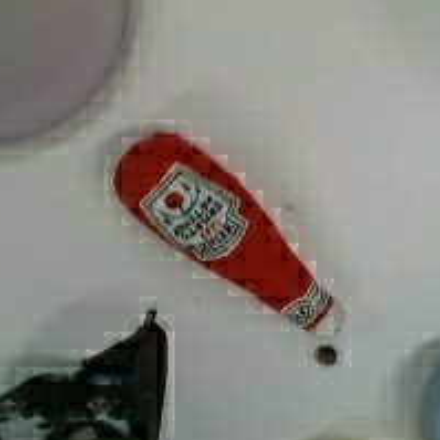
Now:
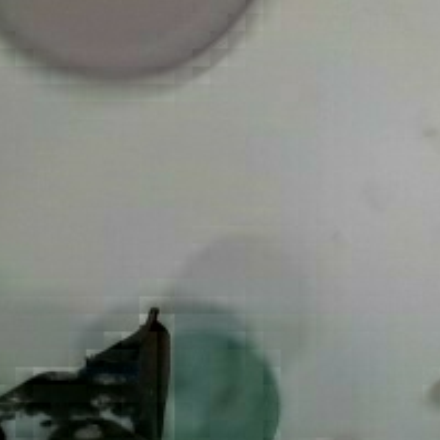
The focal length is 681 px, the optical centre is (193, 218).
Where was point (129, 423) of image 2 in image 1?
on the gripper
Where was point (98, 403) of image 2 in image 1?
on the gripper
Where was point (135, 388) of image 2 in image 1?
on the gripper
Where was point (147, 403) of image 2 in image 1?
on the gripper
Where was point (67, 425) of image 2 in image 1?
on the gripper
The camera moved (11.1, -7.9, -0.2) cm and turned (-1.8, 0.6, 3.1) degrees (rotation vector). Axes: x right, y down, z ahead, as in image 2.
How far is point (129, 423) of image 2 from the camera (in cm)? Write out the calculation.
Same point in image 1: it moves with the camera, so can't triangulate
Depth ≈ 11.1 cm
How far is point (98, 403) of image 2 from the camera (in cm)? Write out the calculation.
Same point in image 1: it moves with the camera, so can't triangulate
Depth ≈ 11.6 cm
